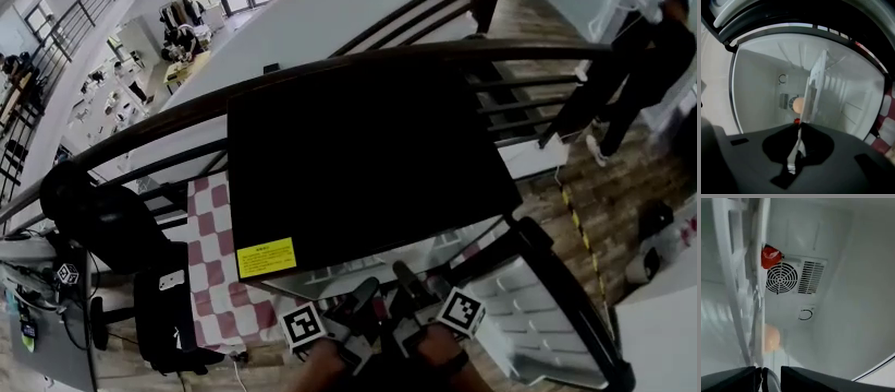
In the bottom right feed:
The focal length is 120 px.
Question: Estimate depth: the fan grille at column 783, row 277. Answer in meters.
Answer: 0.264 m

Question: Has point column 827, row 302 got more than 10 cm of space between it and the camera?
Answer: yes

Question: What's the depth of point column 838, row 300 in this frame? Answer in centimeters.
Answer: 27.0 cm

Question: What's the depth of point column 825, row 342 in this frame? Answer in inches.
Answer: 11.8 in

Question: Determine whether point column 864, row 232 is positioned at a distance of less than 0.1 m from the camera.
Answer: no

